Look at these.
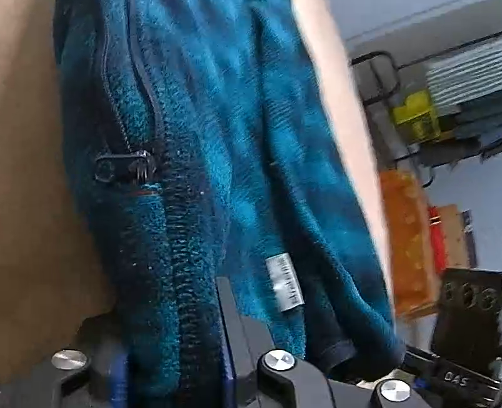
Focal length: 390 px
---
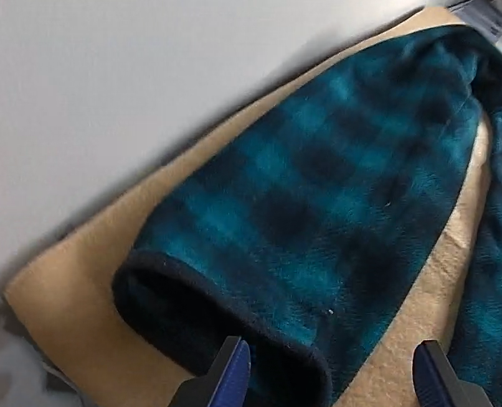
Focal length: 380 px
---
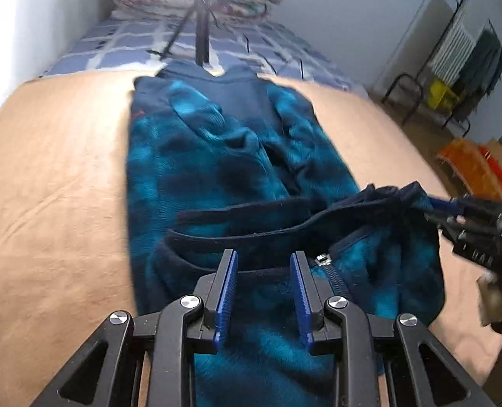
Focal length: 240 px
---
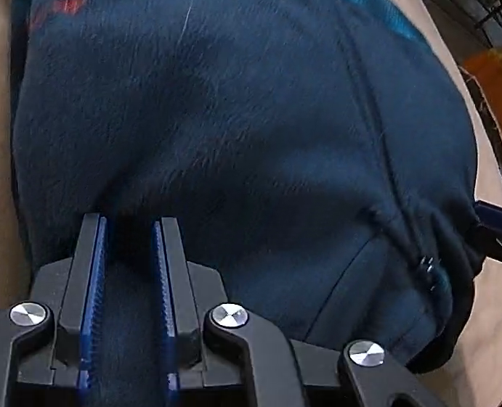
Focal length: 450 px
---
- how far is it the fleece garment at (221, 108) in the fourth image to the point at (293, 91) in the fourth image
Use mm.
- That's roughly 34mm.
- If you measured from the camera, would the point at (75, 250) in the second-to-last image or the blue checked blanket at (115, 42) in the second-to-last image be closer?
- The point at (75, 250) in the second-to-last image is closer.
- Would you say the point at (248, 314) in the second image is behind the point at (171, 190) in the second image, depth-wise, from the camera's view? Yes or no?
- no
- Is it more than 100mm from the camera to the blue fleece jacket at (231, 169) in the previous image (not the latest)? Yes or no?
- yes
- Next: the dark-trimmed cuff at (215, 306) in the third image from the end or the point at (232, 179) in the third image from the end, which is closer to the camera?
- The dark-trimmed cuff at (215, 306) in the third image from the end, I think.
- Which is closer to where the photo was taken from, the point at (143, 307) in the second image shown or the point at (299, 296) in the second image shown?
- It's the point at (143, 307) in the second image shown.
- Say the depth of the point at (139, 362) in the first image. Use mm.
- Around 80mm.
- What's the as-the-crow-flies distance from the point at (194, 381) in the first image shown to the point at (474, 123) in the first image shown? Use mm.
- Estimated: 3106mm.
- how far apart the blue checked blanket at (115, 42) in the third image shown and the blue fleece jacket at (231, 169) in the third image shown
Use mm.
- 612mm
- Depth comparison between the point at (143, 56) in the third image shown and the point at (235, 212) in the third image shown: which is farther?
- The farther one is the point at (143, 56) in the third image shown.
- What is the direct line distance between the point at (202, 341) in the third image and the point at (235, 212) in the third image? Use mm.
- Somewhere around 136mm.
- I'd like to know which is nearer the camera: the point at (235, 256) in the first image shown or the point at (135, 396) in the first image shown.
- The point at (135, 396) in the first image shown, it seems.
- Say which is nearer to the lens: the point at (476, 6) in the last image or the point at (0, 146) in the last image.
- The point at (0, 146) in the last image is closer to the camera.
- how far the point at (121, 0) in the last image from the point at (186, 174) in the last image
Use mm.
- That's roughly 66mm.
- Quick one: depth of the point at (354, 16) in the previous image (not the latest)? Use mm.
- I'd say 1474mm.
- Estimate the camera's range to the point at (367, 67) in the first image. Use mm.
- Close to 2656mm.
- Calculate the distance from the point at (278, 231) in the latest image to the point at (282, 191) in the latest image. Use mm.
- The distance is about 13mm.
